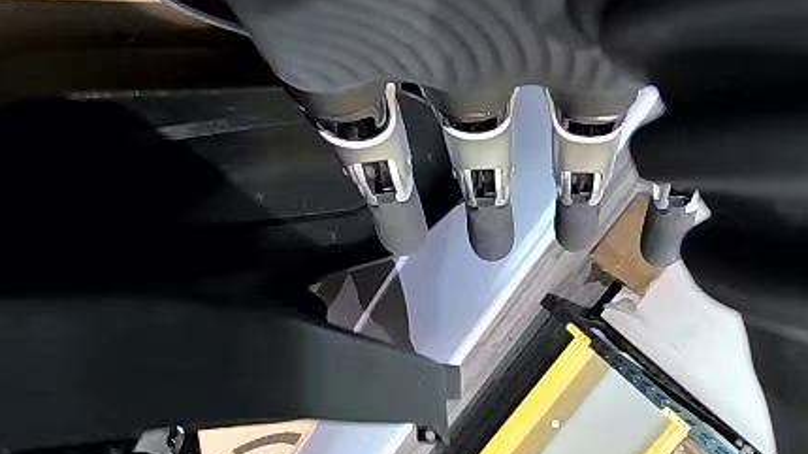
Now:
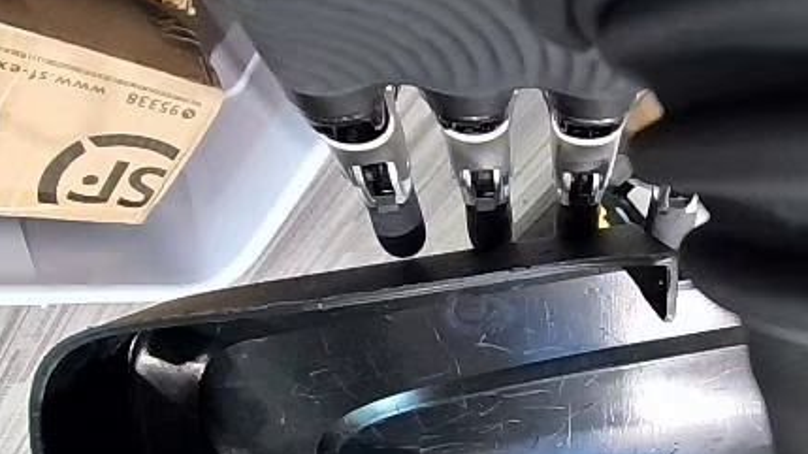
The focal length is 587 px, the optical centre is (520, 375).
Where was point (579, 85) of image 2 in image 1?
on the gripper
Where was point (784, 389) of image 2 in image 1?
on the gripper
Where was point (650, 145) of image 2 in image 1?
on the gripper
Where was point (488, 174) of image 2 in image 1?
on the gripper
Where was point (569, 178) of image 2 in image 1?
on the gripper
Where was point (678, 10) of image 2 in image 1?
on the gripper
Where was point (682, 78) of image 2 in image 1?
on the gripper
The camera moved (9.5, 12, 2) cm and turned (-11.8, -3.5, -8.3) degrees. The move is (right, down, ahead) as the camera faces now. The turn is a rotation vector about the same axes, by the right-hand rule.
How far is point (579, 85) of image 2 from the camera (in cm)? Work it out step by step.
Same point in image 1: it moves with the camera, so can't triangulate
Depth by eye ≈ 9.1 cm
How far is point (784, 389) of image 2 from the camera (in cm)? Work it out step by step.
Same point in image 1: it moves with the camera, so can't triangulate
Depth by eye ≈ 6.3 cm
